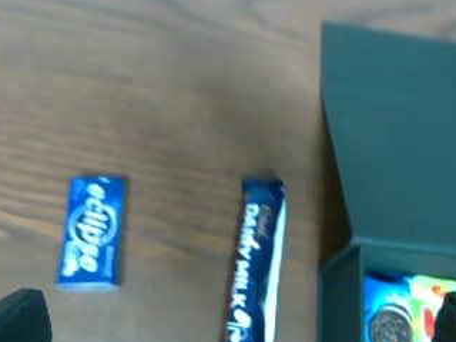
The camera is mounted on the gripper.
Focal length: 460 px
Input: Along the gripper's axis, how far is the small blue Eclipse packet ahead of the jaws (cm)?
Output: Roughly 19.1 centimetres.
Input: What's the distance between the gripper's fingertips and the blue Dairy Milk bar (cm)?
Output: Roughly 22.7 centimetres.
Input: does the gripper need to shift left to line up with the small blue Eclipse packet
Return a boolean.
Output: True
